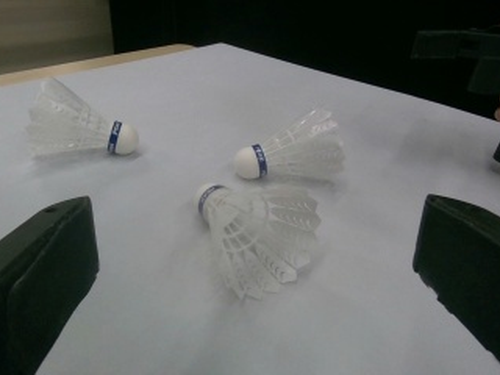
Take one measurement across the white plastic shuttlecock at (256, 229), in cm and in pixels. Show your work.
Real size: about 6.1 cm
Edges: (255, 297), (257, 190)
Size in pixels = sqrt((257 - 255)^2 + (297 - 190)^2) = 107 px
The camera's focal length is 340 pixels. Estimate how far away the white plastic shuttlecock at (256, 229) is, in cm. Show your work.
Depth = focal length * real size / size in pixels = 340 * 6.1 / 107 = 19.4 cm
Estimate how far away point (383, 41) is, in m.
0.693
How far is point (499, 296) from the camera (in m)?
0.065
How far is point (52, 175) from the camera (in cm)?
25.5
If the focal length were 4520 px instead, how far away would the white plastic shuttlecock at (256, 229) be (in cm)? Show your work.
Depth = focal length * real size / size in pixels = 4520 * 6.1 / 107 = 257.7 cm
